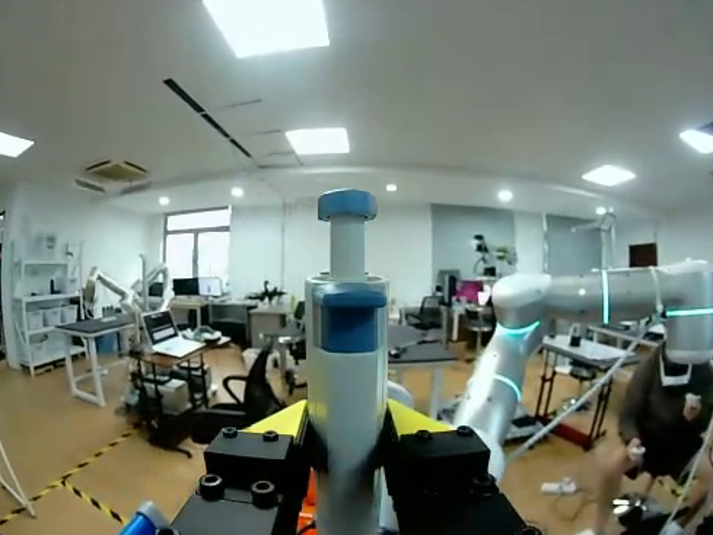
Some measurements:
Input: Relative to the camera, is the surface at <347, 133> farther off than the surface at <513, 83>? Yes or no?
Output: Yes.
Input: does the surface at <206, 133> sit closer to the lens than the surface at <366, 79> does
Yes or no?
Output: No.
Input: how far away is the surface at <206, 133> from the surface at <585, 220>
Report lengths in feet.
Output: Roughly 23.3 ft.
Input: Give an estimate of the distance between the surface at <513, 83> and the surface at <347, 133>. Report lengths in feet.
Output: Roughly 5.5 ft.
Input: Say whether the surface at <296, 140> is located less than 5 ft from the camera that shot this. Yes or no?
Output: No.
